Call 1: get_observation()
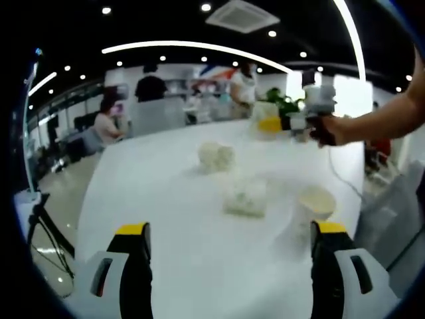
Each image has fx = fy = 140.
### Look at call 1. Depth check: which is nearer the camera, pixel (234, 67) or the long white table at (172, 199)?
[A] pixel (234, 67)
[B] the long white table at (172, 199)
B

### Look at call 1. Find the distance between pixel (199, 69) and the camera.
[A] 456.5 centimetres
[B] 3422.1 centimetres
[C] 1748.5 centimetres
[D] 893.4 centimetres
A

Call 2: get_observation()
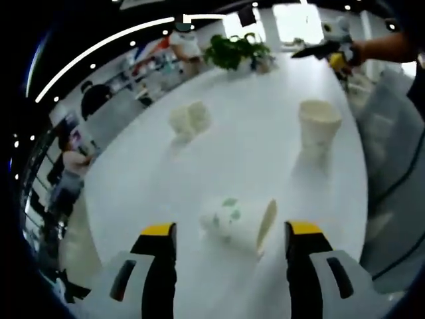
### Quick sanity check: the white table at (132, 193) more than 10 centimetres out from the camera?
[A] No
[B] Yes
B

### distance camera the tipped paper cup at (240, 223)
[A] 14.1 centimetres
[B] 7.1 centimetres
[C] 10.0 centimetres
A

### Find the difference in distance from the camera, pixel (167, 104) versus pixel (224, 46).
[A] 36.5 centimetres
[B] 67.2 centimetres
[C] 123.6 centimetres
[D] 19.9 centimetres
D

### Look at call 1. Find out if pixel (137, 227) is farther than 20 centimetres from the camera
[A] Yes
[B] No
B

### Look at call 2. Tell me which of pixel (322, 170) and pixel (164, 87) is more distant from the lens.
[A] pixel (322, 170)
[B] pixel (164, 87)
B

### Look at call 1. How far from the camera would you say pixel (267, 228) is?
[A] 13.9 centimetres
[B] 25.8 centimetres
B

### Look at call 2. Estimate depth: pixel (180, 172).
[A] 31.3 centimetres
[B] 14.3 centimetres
A

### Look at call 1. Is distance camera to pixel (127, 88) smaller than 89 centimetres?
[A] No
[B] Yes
A

